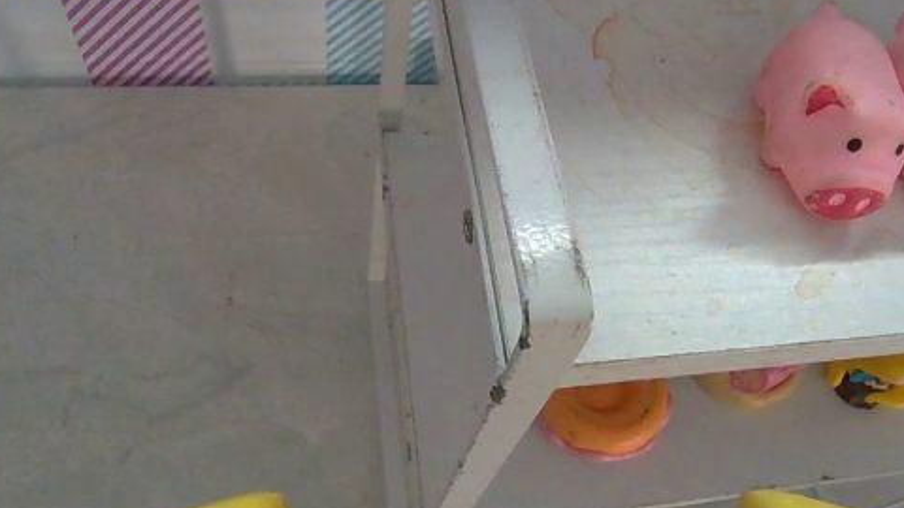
Question: Someone sees this photo directly on a screen. Which half, right or left, should they look at to find the yellow duck at (867, 382)?
Answer: right

Question: When rendering a z-buffer whose values increase with distance from the camera, which has the smaller value, the yellow duck at (867, 382) or the pink pig at (842, 123)?
Answer: the pink pig

